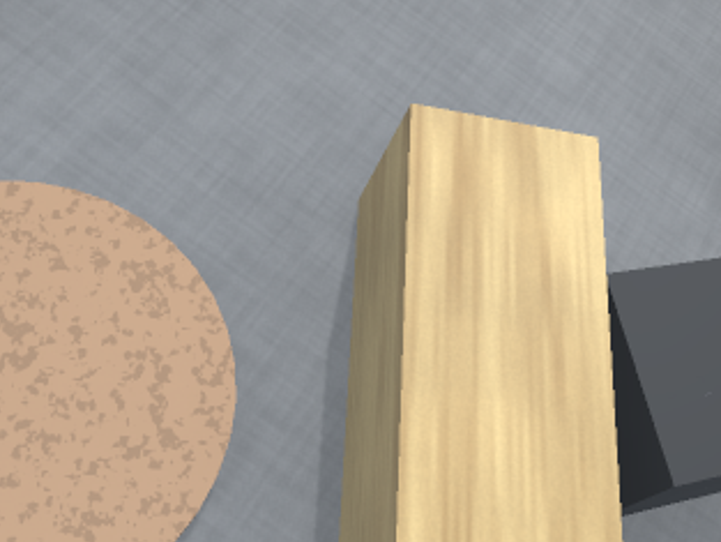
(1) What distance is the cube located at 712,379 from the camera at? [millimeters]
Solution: 226 millimeters, roughly.
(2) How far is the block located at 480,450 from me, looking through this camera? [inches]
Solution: I'd estimate 8.1 inches.
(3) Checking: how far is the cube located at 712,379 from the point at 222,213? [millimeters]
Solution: About 122 millimeters, straight-line.
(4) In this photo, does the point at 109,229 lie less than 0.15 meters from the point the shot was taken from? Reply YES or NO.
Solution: NO
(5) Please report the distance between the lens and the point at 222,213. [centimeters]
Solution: Its depth is about 26.5 centimeters.
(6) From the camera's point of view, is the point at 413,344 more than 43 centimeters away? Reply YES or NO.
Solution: NO
